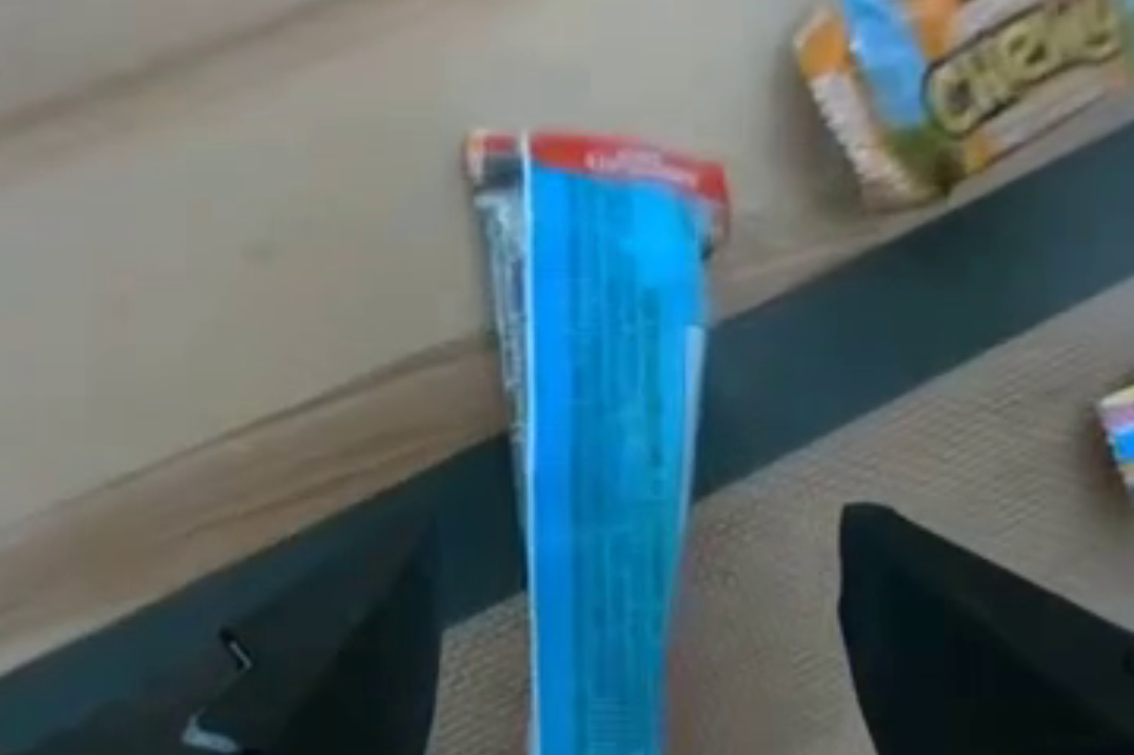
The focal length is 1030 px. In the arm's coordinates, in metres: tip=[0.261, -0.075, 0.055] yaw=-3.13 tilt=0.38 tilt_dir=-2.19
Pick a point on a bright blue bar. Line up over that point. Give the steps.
Bright blue bar: at (614, 516)
Going straight down, the gripper lands at: (574, 498)
Offset right in the picture ≈ 0.006 m
Offset up in the picture ≈ -0.002 m
Picture right, in the arm's axes = (cos(yaw), sin(yaw)) = (cos(-3.13), sin(-3.13)) = (-1.000, -0.012)
Picture up, in the arm's axes = (-sin(yaw), cos(yaw)) = (0.012, -1.000)
Move = offset right × picture right + offset up × picture up = 0.006 × (-1.000, -0.012) + (-0.002) × (0.012, -1.000) = (-0.006, 0.002) m
Goal = tip + move = (0.261, -0.075) + (-0.006, 0.002) = (0.255, -0.073) m
Length of the move = √((-0.006)² + 0.002²) = 0.006 m
Lined up already (within 0.02 m)? 0.006 < 0.02, so yes
